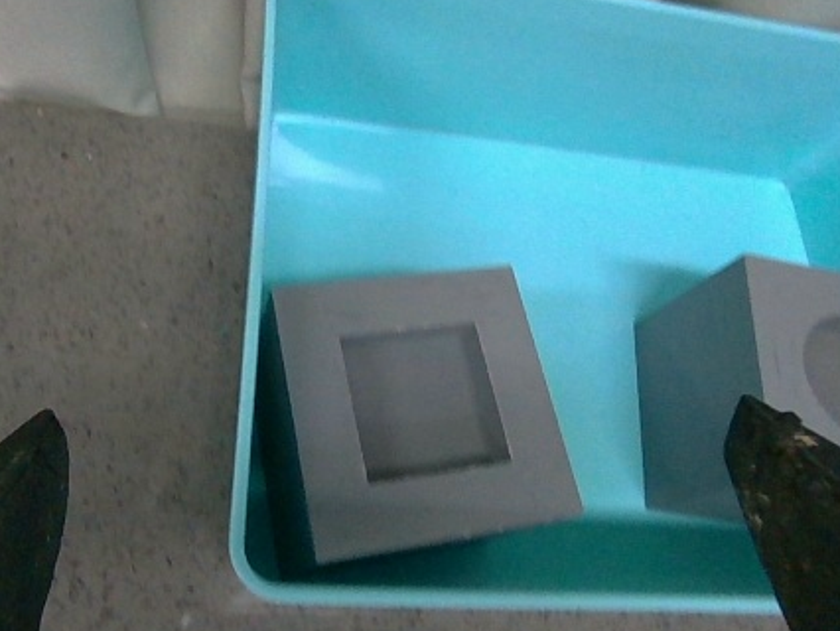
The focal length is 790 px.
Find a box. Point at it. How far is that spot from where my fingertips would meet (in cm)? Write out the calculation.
Where the fingertips would meet: at (392, 433), depth ≈ 10.2 cm
Box: at (417, 436), depth ≈ 26.3 cm
Ahead = object depth − fingertip depth = 26.3 − 10.2 = 16.1 cm
Right of the fingertips ≈ 2.5 cm
Down from the fingertips ≈ 3.0 cm
Total distance = √(ahead² + right² + down²) = √(16.1² + 2.5² + 3.0²) = 16.6 cm
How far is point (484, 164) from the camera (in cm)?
40.5
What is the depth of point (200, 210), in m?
0.37
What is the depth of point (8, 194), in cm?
35.3
